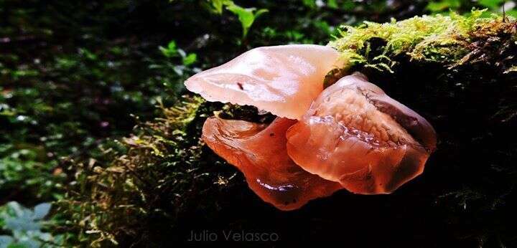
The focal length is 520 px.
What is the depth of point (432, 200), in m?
0.180
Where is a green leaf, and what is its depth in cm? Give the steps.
Pixel: (245, 16)
Endpoints: (226, 7), (254, 19)
Size in pixels = sqrt((254 - 226)^2 + (19 - 7)^2) = 30 px
Real size: about 1.8 cm
Distance from the camera = focal length * real size / size in pixels = 520 * 1.8 / 30 = 31.2 cm
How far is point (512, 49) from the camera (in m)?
0.178
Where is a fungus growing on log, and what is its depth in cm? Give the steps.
Pixel: (321, 133)
Endpoints: (187, 88), (426, 159)
Size in pixels = sqrt((426 - 187)^2 + (159 - 88)^2) = 249 px
Real size: about 8.3 cm
Distance from the camera = focal length * real size / size in pixels = 520 * 8.3 / 249 = 17.3 cm
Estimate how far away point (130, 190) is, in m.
0.237
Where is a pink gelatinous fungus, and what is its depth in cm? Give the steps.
Pixel: (269, 79)
Endpoints: (189, 89), (334, 66)
Size in pixels = sqrt((334 - 189)^2 + (89 - 66)^2) = 147 px
Real size: about 5.1 cm
Distance from the camera = focal length * real size / size in pixels = 520 * 5.1 / 147 = 18.0 cm
